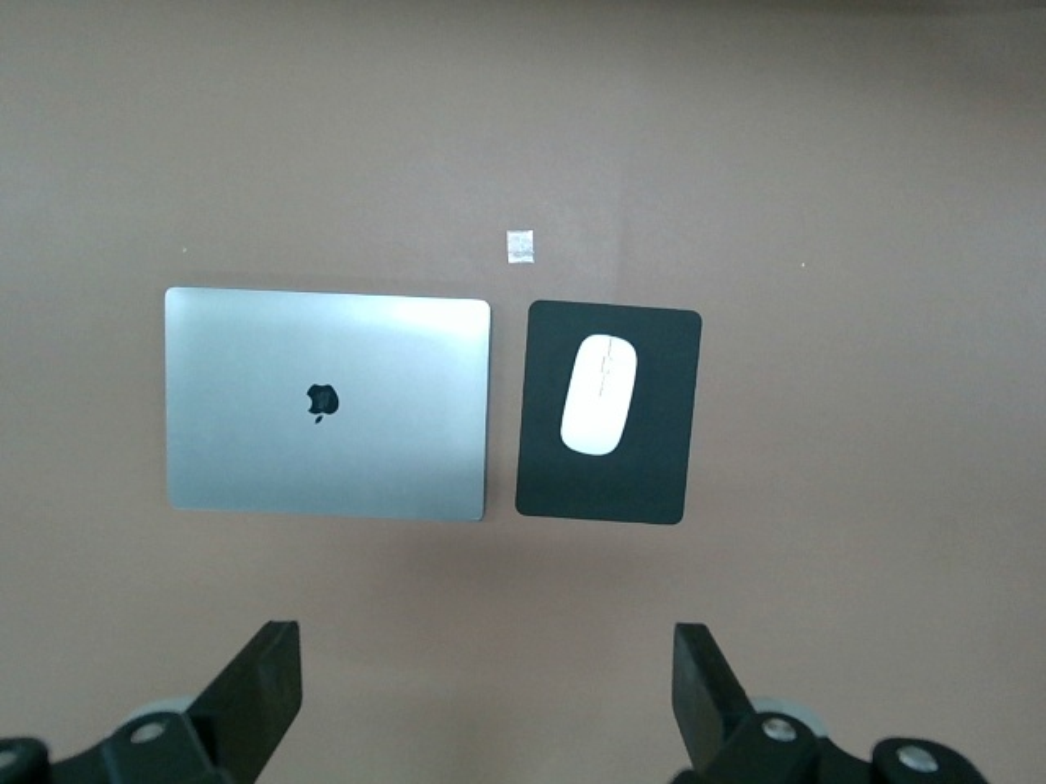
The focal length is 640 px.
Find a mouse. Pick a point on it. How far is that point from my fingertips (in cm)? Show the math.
Where the fingertips would meet: pixel (488, 638), depth ≈ 16.4 cm
Mouse: pixel (600, 396), depth ≈ 60.6 cm
Forward = object depth - fingertip depth = 60.6 - 16.4 = 44.2 cm
Right of the fingertips ≈ 7.9 cm
Down from the fingertips ≈ -6.5 cm
Straight-line distance = sqrt(forward^2 + right^2 + down^2) = sqrt(44.2^2 + 7.9^2 + (-6.5)^2) = 45.4 cm
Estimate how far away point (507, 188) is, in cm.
58.5
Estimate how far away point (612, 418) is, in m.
0.608
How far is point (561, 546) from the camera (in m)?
0.622
